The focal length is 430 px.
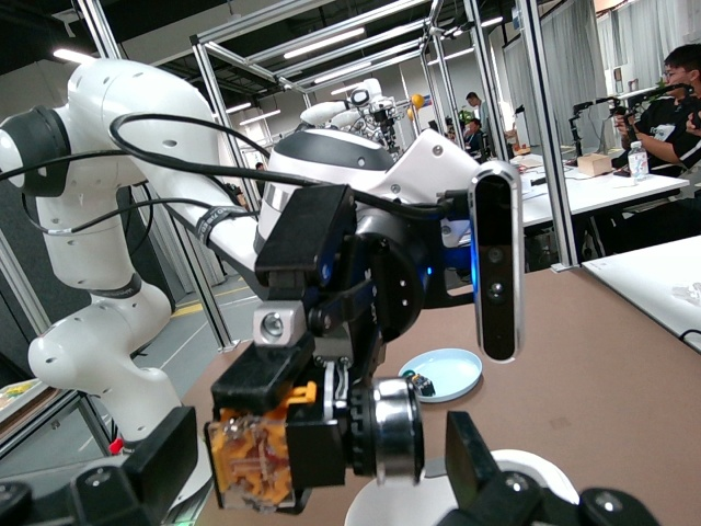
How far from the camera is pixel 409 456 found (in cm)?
15.2

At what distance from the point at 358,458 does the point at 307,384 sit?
3.3 centimetres

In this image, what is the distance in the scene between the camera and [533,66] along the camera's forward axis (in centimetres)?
116.5

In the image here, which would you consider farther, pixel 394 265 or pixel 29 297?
pixel 29 297

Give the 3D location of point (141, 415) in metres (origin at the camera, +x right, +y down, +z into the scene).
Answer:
(-0.372, 0.266, 0.741)

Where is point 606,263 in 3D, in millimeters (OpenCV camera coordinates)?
(747, -4, 1242)

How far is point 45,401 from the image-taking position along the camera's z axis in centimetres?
148.0

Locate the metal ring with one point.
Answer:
(397,431)

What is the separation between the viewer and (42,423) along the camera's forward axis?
142.5 centimetres

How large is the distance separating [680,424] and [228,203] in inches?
28.36

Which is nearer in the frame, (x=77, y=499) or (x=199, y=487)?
(x=77, y=499)

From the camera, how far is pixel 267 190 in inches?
12.70

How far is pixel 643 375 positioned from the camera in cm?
75.5

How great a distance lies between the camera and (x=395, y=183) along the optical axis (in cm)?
28.5

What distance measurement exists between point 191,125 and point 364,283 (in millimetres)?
308

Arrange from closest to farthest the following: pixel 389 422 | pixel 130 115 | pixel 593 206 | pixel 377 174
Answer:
pixel 389 422
pixel 377 174
pixel 130 115
pixel 593 206

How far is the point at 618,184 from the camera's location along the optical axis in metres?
2.164

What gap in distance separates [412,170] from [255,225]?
0.569 ft
